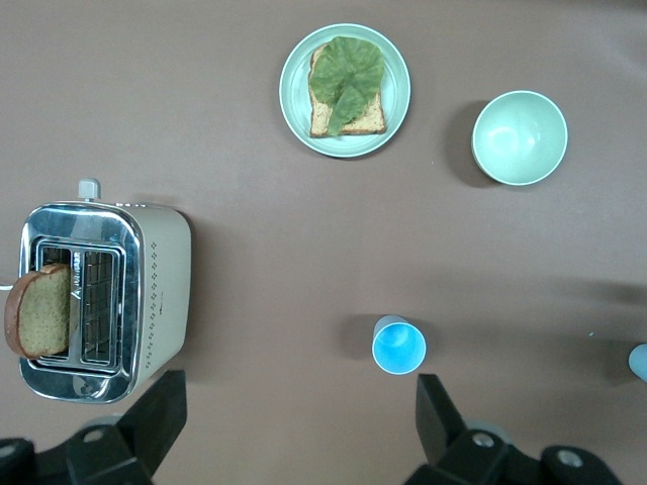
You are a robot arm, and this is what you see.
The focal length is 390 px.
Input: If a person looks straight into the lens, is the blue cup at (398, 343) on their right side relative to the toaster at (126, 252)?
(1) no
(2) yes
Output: 1
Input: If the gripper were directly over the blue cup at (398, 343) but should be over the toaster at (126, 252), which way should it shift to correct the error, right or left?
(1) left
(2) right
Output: 1
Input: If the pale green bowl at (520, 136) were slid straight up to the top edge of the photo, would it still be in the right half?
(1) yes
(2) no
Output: 1
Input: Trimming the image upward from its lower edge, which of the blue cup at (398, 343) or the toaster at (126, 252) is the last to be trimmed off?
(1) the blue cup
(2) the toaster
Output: 2
